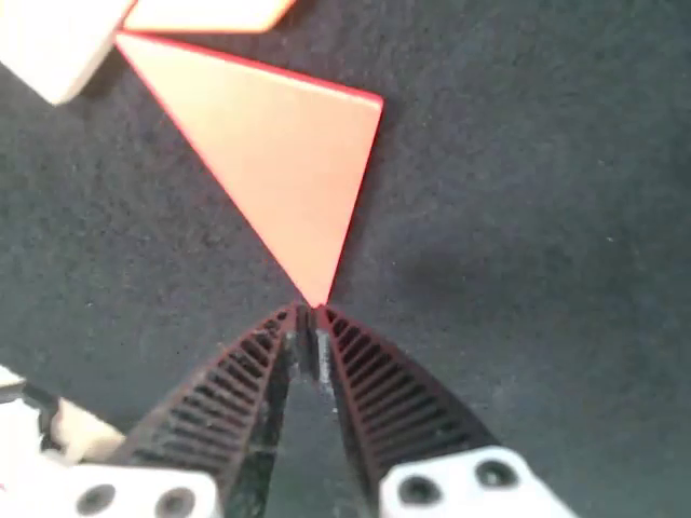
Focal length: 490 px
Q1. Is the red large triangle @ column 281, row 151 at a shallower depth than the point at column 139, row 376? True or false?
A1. true

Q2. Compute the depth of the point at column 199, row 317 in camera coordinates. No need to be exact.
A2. The point at column 199, row 317 sits about 17 centimeters away.

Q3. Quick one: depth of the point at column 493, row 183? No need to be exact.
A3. Approximately 14 centimeters.

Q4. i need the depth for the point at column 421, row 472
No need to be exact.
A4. Depth: 8 centimeters.

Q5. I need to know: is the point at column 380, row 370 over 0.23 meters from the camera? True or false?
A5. false

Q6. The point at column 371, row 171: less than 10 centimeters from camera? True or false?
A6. false

